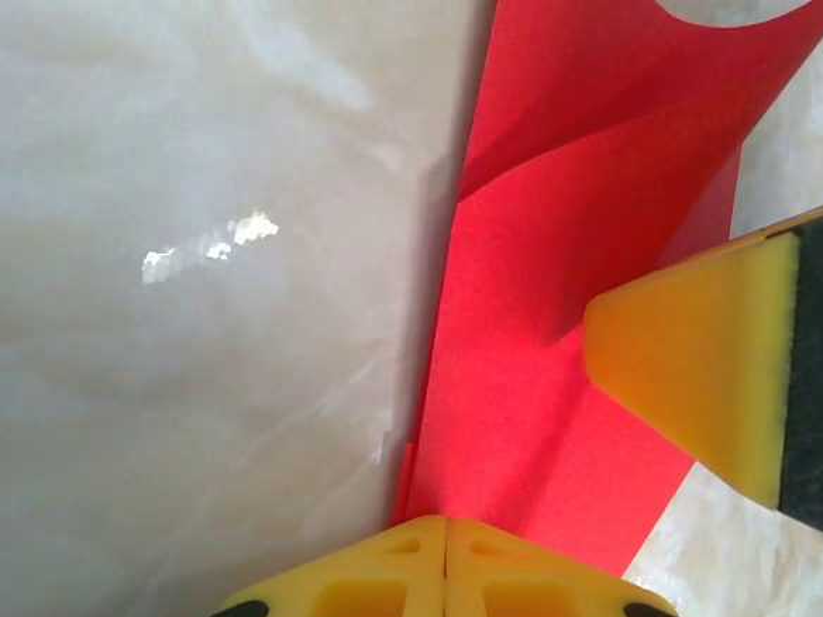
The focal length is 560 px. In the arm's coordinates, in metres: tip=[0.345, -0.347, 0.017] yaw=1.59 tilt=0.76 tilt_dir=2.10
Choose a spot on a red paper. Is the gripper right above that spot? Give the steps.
Red paper: pixel (615, 109)
Where the gripper would land: (440, 541)
Error right in the picture ≈ 0.042 m
Error up in the picture ≈ 0.078 m
Picture right, in the arm's axes = (cos(yaw), sin(yaw)) = (cos(1.59), sin(1.59)) = (-0.019, 1.000)
Picture up, in the arm's axes = (-sin(yaw), cos(yaw)) = (-1.000, -0.019)
Move = error right * picture right + error up * picture up = 0.042 * (-0.019, 1.000) + 0.078 * (-1.000, -0.019) = (-0.079, 0.041) m
Target = tip + move = (0.345, -0.347) + (-0.079, 0.041) = (0.266, -0.306) m
Distance to move = sqrt((-0.079)^2 + 0.041^2) = 0.089 m
Lined up (within 0.02 m)? 0.089 >= 0.02, so no
